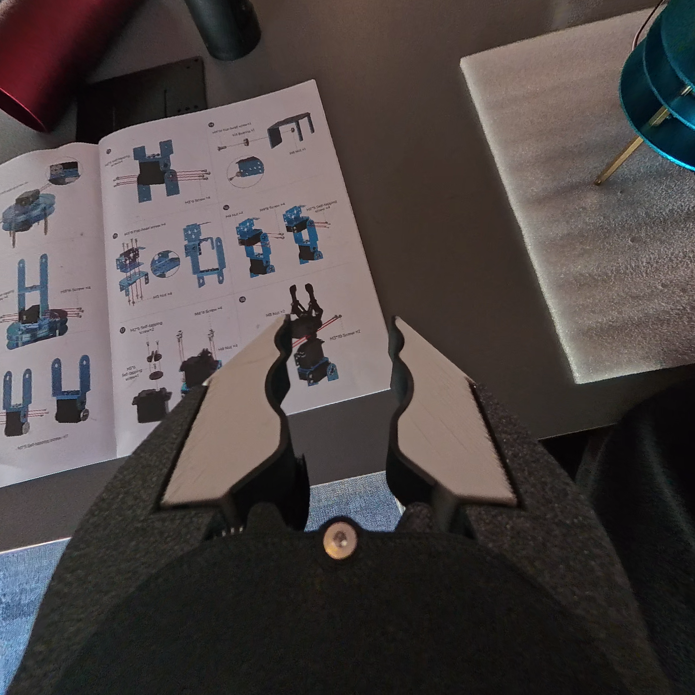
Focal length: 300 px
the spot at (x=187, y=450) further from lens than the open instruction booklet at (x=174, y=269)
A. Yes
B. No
B.
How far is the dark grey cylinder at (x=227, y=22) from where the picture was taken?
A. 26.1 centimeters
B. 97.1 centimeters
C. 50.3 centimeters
A.
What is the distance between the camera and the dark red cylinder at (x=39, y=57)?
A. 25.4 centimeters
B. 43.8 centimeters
A.
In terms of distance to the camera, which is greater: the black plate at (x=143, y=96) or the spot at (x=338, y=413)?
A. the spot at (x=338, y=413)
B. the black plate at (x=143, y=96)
B.
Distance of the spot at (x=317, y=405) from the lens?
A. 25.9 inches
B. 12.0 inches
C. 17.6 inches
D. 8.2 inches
D.
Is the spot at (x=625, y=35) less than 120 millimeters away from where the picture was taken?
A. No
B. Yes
A.
